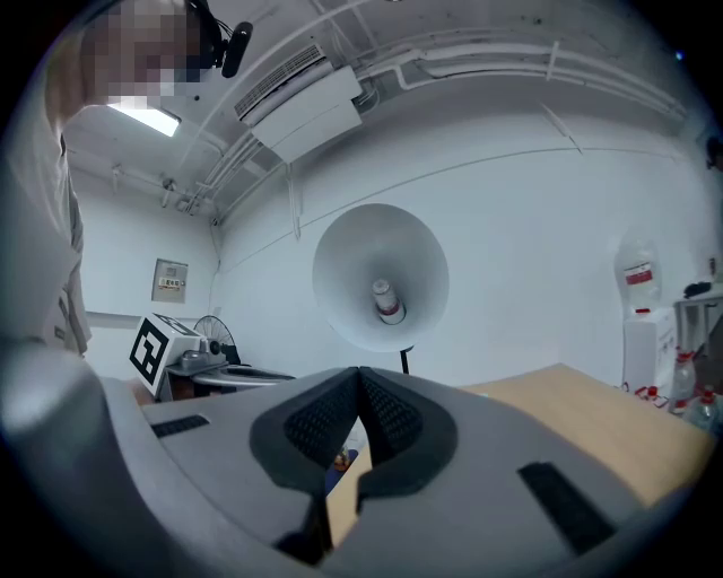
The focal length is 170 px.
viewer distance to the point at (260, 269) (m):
1.7
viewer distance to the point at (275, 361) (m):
1.4
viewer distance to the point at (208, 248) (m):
2.1
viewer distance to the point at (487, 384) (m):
0.7
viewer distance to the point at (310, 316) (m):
1.3
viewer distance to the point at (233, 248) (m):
2.0
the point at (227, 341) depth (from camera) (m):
1.3
